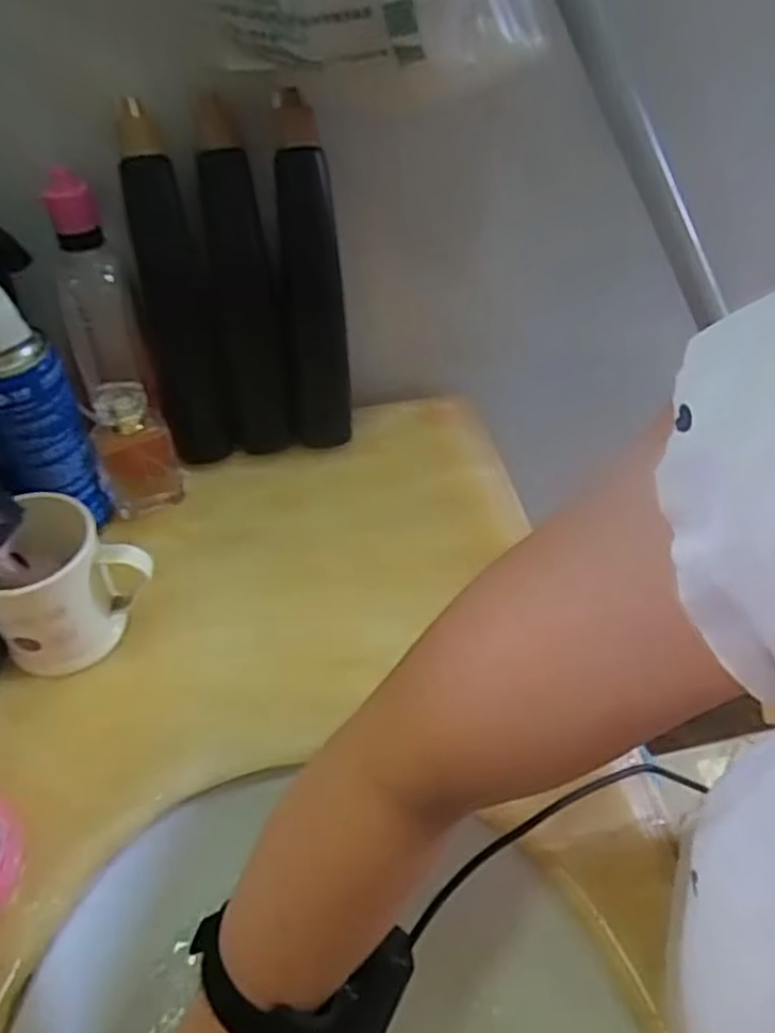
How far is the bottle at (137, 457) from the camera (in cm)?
58.9
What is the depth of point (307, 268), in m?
0.602
